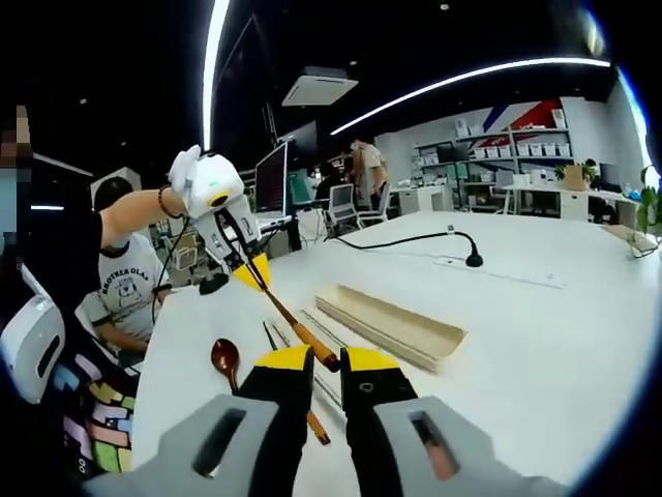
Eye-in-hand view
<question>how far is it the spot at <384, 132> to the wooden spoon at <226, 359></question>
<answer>~250.7 inches</answer>
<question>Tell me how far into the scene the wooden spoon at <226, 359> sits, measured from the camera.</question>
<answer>~8.7 inches</answer>
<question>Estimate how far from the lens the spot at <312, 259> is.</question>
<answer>~24.2 inches</answer>
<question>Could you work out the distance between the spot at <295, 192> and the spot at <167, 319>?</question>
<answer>~65.7 inches</answer>
